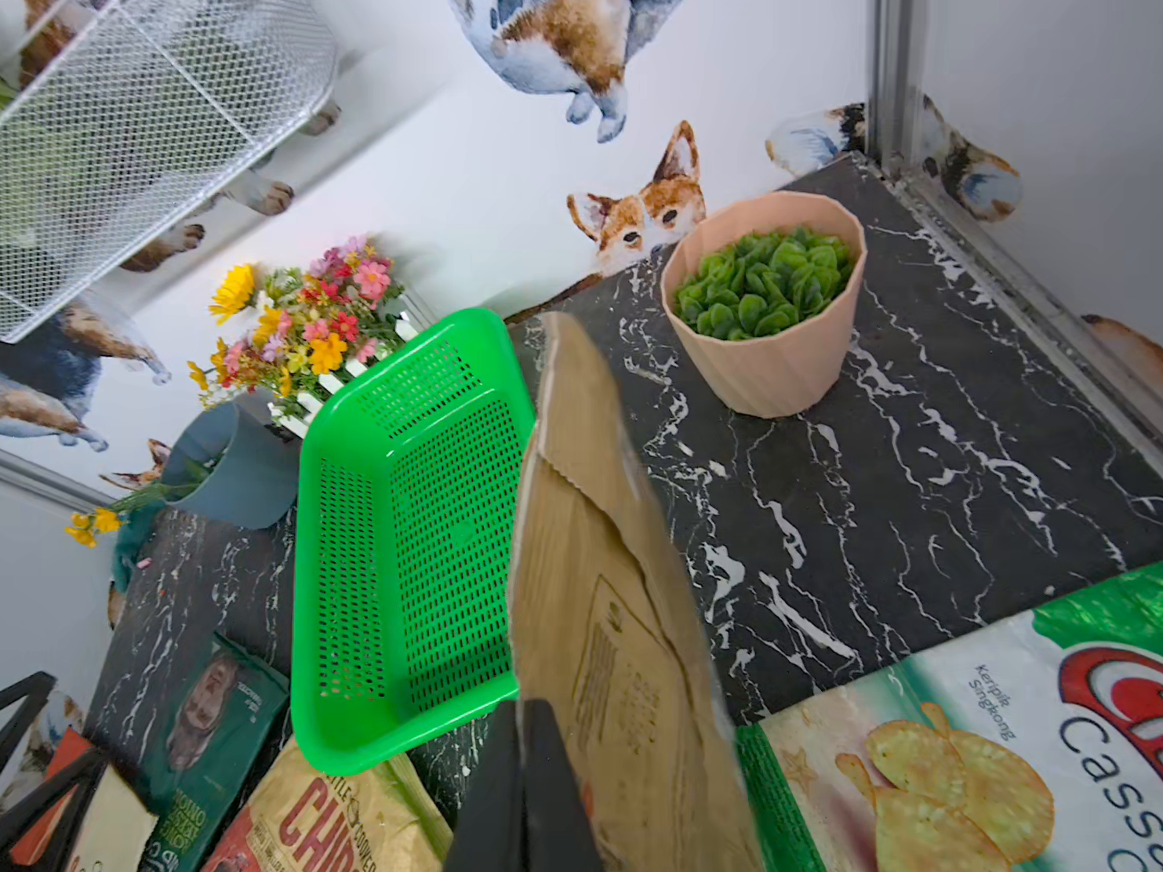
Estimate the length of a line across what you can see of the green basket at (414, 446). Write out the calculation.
Real size ≈ 38.3 cm
Opposite edges: (398, 752), (424, 332)
Size in pixels = √((424 − 398)² + (752 − 332)²) = 421 px
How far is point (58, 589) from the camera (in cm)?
80.8
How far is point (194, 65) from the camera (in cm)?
36.1
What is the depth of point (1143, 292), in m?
0.362
